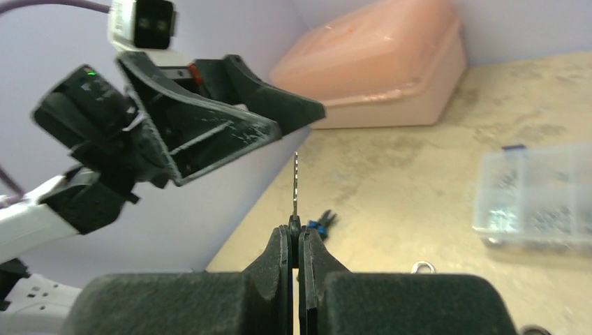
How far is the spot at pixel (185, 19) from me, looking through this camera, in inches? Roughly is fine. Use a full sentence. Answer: The spot at pixel (185, 19) is at a depth of 28 inches.
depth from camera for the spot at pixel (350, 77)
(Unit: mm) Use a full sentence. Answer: The spot at pixel (350, 77) lies at roughly 614 millimeters from the camera.
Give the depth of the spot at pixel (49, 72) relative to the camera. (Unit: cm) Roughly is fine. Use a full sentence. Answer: The estimated depth of the spot at pixel (49, 72) from the camera is 59 centimeters.
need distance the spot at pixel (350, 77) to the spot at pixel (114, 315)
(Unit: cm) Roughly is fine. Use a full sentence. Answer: Measured point to point, the spot at pixel (350, 77) and the spot at pixel (114, 315) are 63 centimeters apart.
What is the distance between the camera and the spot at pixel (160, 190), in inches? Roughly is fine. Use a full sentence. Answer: The range from the camera to the spot at pixel (160, 190) is 29 inches.
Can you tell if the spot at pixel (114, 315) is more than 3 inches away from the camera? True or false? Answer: False
